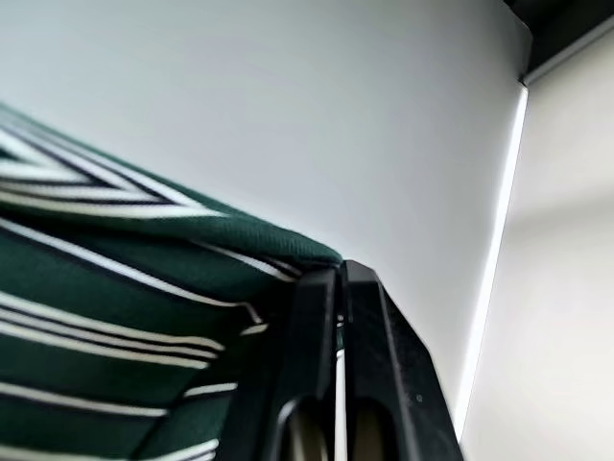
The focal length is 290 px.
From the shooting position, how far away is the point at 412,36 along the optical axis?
884 millimetres

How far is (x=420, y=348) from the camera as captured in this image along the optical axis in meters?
0.065

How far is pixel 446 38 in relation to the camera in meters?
0.909

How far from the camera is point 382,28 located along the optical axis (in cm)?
85.4

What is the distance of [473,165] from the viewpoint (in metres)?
0.934
